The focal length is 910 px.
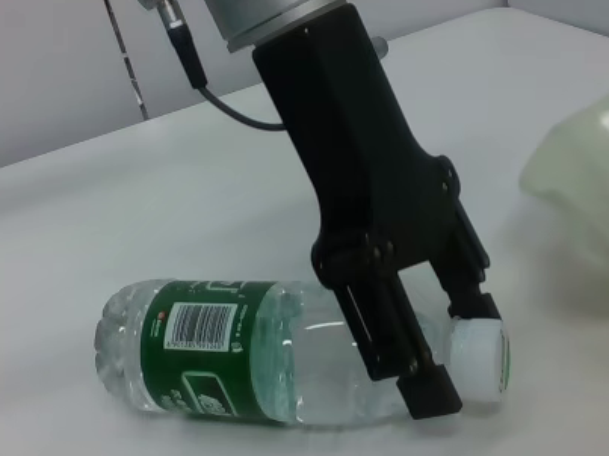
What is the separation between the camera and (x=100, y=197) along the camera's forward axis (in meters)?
0.674

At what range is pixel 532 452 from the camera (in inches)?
13.84

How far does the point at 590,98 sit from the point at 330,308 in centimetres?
34.5

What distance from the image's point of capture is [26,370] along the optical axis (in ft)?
1.589

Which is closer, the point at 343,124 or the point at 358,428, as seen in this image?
the point at 343,124

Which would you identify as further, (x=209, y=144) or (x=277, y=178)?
(x=209, y=144)

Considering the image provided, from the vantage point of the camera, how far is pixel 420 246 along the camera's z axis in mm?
318

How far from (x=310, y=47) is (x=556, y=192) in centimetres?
17.0

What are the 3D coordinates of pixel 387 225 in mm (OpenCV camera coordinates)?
(28, -1, 309)

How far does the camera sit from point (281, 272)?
51.7cm

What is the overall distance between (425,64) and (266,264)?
32.1 centimetres

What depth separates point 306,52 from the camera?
29.5cm

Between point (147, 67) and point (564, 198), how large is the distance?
1.714 ft

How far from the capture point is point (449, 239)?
1.135ft

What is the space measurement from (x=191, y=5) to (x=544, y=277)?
496 millimetres

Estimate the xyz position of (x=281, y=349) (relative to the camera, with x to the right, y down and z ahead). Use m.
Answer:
(-0.009, 0.049, 0.367)

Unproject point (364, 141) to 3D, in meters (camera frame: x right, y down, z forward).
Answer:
(0.020, -0.029, 0.303)

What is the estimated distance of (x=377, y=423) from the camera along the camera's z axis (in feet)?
1.265

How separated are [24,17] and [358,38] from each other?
56.4 cm

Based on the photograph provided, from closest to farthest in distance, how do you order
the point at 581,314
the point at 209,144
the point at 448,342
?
the point at 448,342
the point at 581,314
the point at 209,144

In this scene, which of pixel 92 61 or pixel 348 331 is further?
pixel 92 61

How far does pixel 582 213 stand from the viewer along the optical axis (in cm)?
40.8

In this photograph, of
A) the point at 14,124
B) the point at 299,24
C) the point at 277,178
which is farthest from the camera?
the point at 14,124
